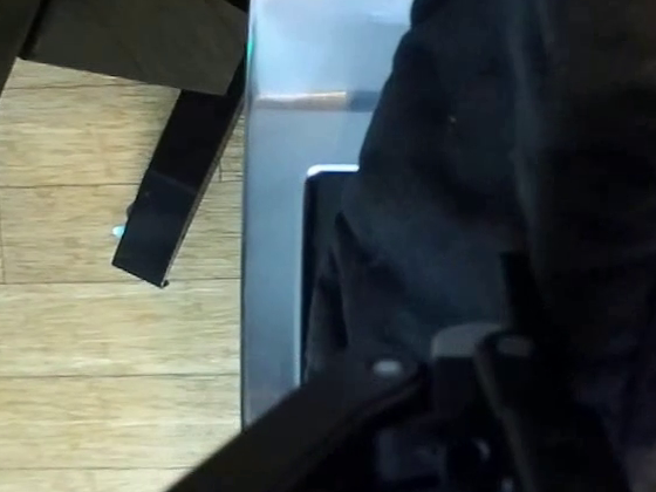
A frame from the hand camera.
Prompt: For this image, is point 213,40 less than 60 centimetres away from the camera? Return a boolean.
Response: False

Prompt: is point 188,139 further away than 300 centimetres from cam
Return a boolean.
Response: False

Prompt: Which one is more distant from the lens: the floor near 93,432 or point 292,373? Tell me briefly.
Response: For the floor near 93,432 versus point 292,373, the deeper object is the floor near 93,432.

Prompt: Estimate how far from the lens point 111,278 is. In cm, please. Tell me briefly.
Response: Point 111,278 is at a depth of 133.6 centimetres.

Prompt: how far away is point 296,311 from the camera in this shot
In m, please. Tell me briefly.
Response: The distance between the lens and point 296,311 is 0.297 metres.

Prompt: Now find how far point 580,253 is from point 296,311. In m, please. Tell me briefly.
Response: Point 296,311 and point 580,253 are 0.173 metres apart.

